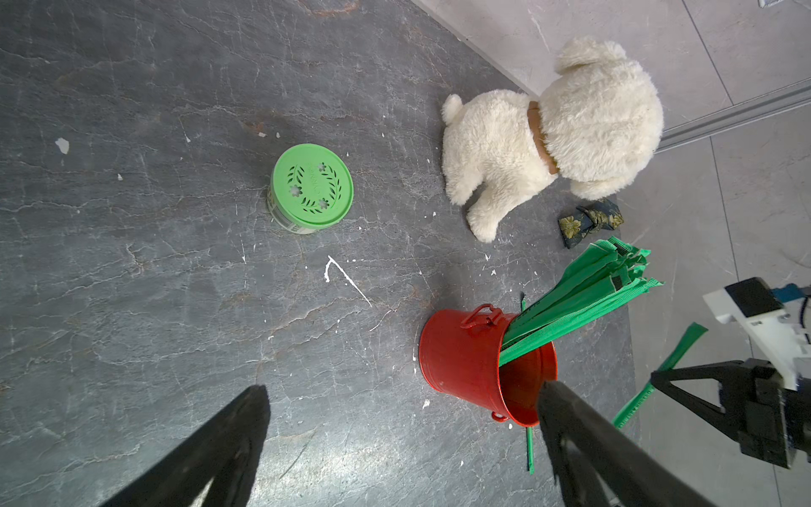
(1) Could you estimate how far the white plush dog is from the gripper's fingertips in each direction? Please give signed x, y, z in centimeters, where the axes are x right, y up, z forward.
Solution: (18.7, 17.0, 17.5)
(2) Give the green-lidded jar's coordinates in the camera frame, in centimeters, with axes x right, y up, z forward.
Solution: (-7.7, 4.0, 23.5)
